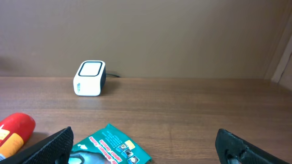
Prompt: The small white box at <89, 78> sits on which side of the fingers, left or right?
[1] right
[2] left
Response: 2

Prompt: Work out how much the end effector should move sideways and vertically to point at the packet at <109, 148>.
[1] 7 centimeters right; 16 centimeters down
[2] 7 centimeters left; 16 centimeters down
[3] 7 centimeters right; 16 centimeters up
[4] 7 centimeters left; 16 centimeters up
Response: 2

Prompt: Report the depth value at the packet at <109, 148>.
[1] 14 centimeters
[2] 7 centimeters
[3] 4 centimeters
[4] 28 centimeters
Response: 4

